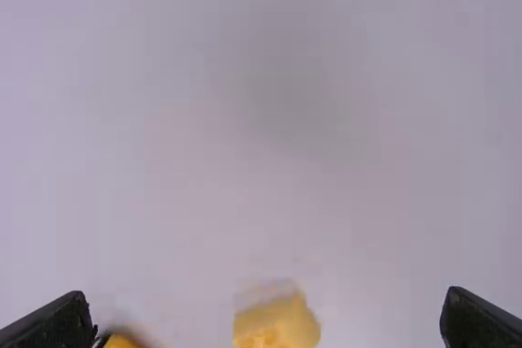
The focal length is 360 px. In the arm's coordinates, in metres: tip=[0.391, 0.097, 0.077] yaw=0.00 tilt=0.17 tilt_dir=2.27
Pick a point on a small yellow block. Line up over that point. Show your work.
Small yellow block: at (278, 331)
Spot straight below the gripper: (288, 176)
Offset right in the picture ~ -0.004 m
Offset up in the picture ~ -0.089 m
Picture right, in the arm's axes = (cos(yaw), sin(yaw)) = (cos(0.00), sin(0.00)) = (1.000, 0.000)
Picture up, in the arm's axes = (-sin(yaw), cos(yaw)) = (0.000, 1.000)
Move = offset right * picture right + offset up * picture up = -0.004 * (1.000, 0.000) + (-0.089) * (0.000, 1.000) = (-0.004, -0.089) m
Target = tip + move = (0.391, 0.097) + (-0.004, -0.089) = (0.387, 0.008) m
Length of the move = sqrt((-0.004)**2 + (-0.089)**2) = 0.089 m
Lined up before moving (within 0.02 m)? 0.089 >= 0.02, so no
